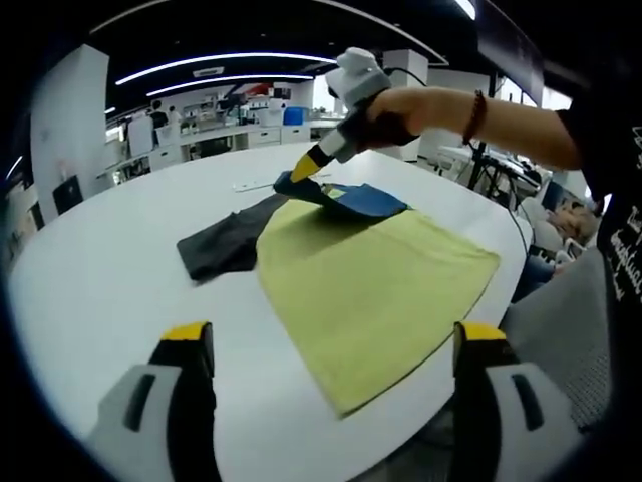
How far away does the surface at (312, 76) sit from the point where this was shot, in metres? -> The distance from the camera to the surface at (312, 76) is 5.979 m.
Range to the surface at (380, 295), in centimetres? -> Relative to the camera, the surface at (380, 295) sits at a depth of 25.3 cm.
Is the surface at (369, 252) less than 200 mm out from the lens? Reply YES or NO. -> NO
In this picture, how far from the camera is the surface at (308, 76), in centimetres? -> The camera sees the surface at (308, 76) at a depth of 592.1 cm.
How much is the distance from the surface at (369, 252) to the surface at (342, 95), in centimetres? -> From the surface at (369, 252) to the surface at (342, 95) it is 22.9 cm.
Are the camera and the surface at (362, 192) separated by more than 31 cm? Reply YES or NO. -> YES
